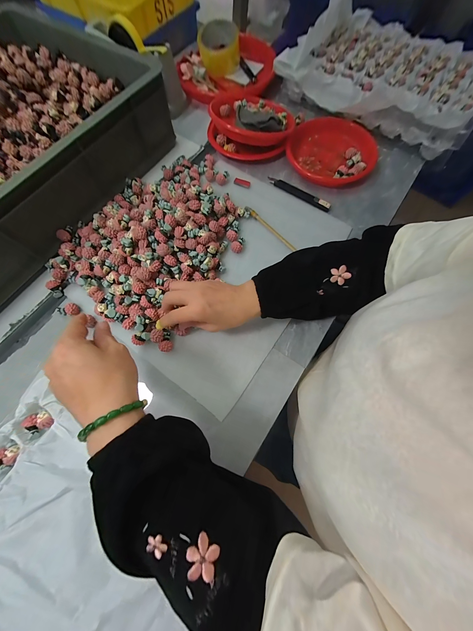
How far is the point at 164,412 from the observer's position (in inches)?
12.10

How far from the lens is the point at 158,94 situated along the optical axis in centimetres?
40.8

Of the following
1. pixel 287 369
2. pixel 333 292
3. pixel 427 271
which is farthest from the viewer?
pixel 287 369

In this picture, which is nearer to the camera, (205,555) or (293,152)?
(205,555)

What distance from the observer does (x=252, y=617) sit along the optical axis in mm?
149

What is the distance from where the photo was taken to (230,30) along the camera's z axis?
530 millimetres

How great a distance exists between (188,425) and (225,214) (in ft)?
1.126

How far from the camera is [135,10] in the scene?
1.608ft

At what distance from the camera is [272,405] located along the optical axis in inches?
12.37

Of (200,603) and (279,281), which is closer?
(200,603)

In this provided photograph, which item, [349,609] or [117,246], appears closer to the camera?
[349,609]

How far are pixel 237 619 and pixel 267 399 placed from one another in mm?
195

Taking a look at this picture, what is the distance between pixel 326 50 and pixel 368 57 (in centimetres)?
9.6

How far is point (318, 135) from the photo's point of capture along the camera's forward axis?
48.7 centimetres

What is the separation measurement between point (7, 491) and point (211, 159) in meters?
0.606

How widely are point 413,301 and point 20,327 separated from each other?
547mm

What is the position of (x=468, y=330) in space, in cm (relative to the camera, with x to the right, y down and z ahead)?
(16.9, 1.1, 15.9)

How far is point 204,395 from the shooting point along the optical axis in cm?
32.0

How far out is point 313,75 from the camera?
0.452 m

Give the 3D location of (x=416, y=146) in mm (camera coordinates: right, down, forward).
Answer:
(384, -360, 467)

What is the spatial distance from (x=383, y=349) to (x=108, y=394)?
0.242 metres

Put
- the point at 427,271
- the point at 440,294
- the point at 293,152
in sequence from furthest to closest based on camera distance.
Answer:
the point at 293,152
the point at 427,271
the point at 440,294

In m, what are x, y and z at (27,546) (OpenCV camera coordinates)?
(-0.232, 0.257, 0.244)
